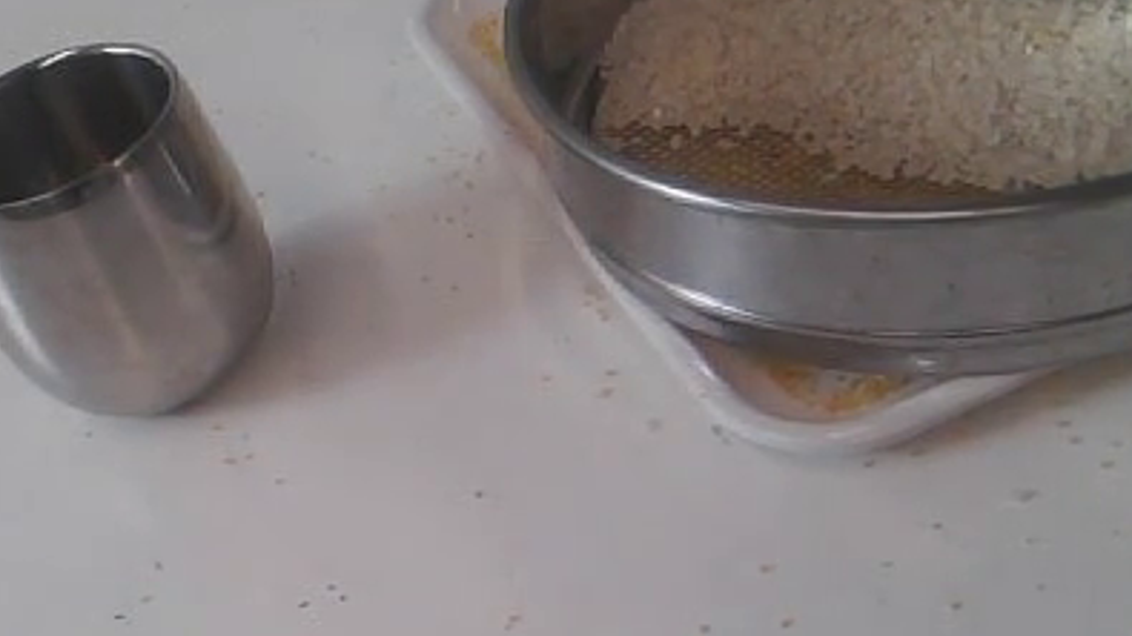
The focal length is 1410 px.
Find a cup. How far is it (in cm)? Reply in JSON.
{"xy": [87, 204], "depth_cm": 31.8}
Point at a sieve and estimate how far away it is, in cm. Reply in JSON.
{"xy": [743, 239], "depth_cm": 28.0}
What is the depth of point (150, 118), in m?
0.361
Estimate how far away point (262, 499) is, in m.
0.340
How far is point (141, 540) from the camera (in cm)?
34.1
